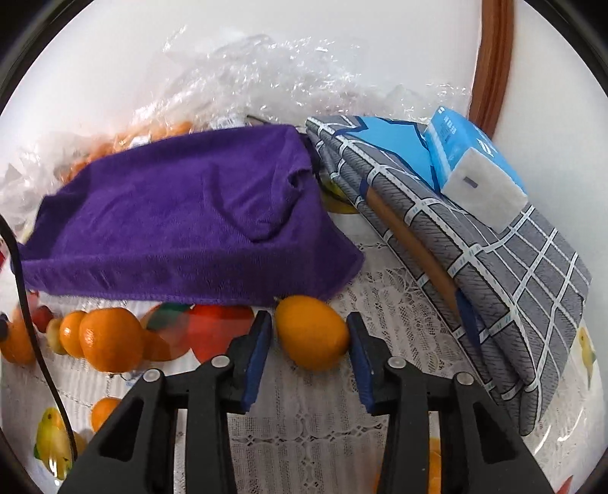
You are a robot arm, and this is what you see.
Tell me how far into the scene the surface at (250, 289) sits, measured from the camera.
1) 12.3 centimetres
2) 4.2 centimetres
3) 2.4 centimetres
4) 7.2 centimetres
1)
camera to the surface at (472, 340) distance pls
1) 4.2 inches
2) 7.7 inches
1)
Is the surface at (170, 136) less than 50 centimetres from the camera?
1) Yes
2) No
1)
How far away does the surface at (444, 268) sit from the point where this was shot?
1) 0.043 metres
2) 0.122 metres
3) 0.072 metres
2)
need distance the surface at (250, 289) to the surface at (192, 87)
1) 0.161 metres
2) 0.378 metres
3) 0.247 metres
2)
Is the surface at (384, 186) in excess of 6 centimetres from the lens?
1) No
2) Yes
2)
